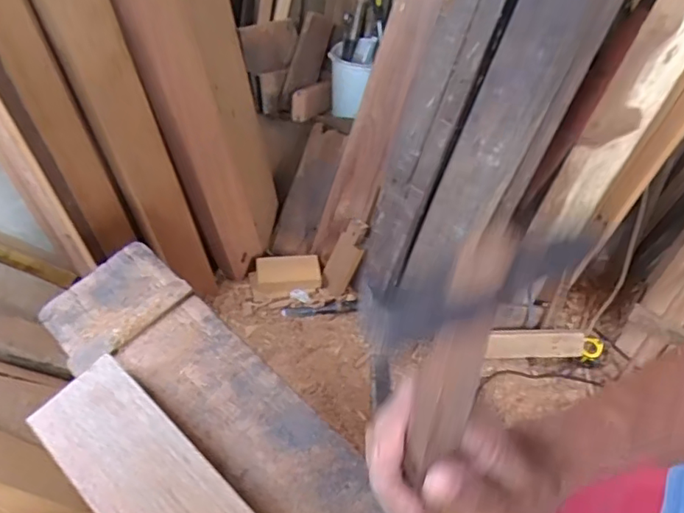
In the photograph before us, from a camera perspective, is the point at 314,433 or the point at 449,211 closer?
the point at 314,433

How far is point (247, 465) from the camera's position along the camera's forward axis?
0.678m

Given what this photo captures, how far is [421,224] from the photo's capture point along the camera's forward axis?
126.4 cm

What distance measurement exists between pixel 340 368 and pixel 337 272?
0.238m

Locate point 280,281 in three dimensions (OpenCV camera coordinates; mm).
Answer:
(-157, 63, 1405)

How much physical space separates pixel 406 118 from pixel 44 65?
66.2 centimetres

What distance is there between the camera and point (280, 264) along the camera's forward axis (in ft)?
4.653

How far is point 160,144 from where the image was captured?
1.092 meters

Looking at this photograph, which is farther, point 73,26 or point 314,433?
point 73,26

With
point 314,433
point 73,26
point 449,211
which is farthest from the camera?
point 449,211

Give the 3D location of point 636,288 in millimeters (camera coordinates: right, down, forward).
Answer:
(787, 85, 1491)

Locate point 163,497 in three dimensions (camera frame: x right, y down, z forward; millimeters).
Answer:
(-198, 267, 613)

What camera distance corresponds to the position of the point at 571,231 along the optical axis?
1278 mm

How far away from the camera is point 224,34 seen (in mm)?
1110

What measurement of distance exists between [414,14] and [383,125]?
22.3 centimetres

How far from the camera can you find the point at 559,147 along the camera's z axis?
1353mm

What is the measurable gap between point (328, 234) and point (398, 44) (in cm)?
50.3

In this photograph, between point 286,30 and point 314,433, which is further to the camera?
point 286,30

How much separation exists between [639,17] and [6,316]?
1.407 m

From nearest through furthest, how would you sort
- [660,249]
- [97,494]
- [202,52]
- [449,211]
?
[97,494] < [202,52] < [449,211] < [660,249]

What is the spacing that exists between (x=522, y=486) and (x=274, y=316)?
43.73 inches

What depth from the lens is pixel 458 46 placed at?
1021 mm

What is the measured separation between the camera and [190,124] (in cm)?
112.4
